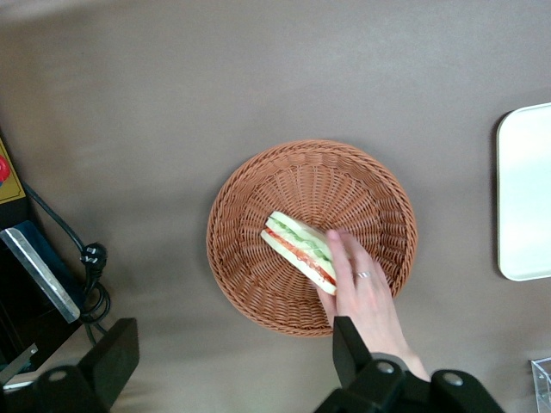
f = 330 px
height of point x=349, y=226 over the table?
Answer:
18 millimetres.
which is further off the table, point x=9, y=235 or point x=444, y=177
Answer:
Point x=9, y=235.
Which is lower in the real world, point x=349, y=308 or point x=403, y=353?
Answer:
Point x=349, y=308.
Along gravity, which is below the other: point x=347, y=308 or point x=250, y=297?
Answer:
Point x=250, y=297.
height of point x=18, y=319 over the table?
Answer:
114 millimetres.
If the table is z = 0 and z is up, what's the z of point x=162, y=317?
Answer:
0 millimetres.
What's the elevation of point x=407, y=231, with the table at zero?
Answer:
58 millimetres.
